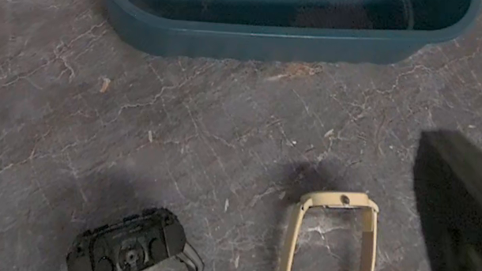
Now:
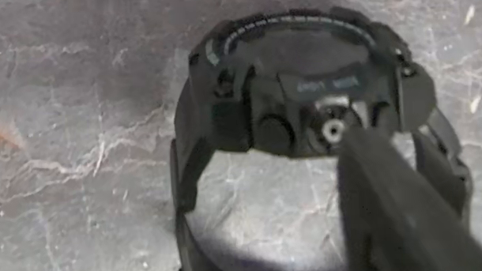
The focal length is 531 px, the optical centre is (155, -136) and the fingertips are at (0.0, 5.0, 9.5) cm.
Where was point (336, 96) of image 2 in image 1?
[131, 237]
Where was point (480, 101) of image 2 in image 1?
[239, 259]
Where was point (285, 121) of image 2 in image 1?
[110, 259]
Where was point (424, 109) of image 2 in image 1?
[180, 242]
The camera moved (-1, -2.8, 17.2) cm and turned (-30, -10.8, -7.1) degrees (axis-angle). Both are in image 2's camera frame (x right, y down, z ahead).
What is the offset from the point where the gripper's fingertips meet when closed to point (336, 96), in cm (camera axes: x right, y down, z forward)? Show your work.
Match in image 1: (131, 237)
Lens distortion: small, but non-square pixels can throw off triangulation
Depth by eye ≈ 11.6 cm
Right of the camera ≈ 3.9 cm
Down from the camera ≈ 4.7 cm
From the fingertips = (right, down, depth) - fingertips = (3.9, 4.7, 11.6) - (0.0, 5.0, 9.5) = (3.9, -0.3, 2.1) cm
Between the fingers? no
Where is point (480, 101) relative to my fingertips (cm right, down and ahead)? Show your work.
Match in image 1: (239, 259)
Lens distortion: small
With the camera's turn undone = (239, 259) rotated by (30, 10.8, 7.1) degrees = (293, -56)
Disparity in x = 293 - 480 = -187 px
Pixels from centre = 293 - 155 = 138 px
Depth = (focal length × move right - pixels from centre × move ahead) / disparity = (531 × (-1) - 138 × 17.2) / (-187) = (-531 - 2373.6) / (-187) = -2904.6 / (-187) = 15.5 cm
Right of the camera ≈ 9.5 cm
Down from the camera ≈ 6.5 cm
From the fingertips = (right, down, depth) - fingertips = (9.5, 6.5, 15.5) - (0.0, 5.0, 9.5) = (9.5, 1.5, 6.0) cm
Between the fingers? no
